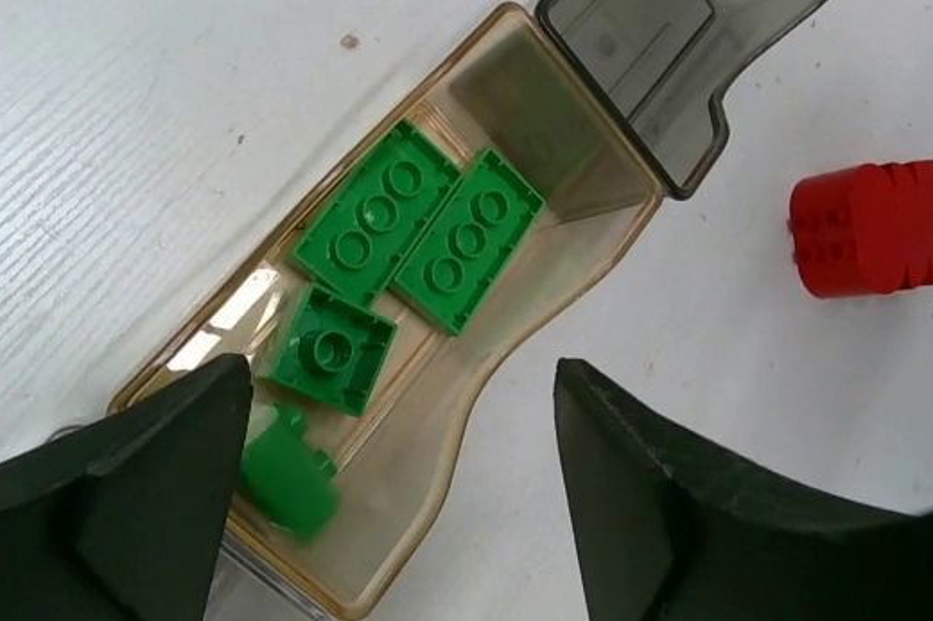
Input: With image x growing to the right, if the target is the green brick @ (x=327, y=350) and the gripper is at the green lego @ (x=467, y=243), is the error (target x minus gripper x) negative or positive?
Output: negative
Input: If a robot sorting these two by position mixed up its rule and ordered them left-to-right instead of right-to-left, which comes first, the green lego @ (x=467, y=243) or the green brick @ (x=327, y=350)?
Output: the green brick
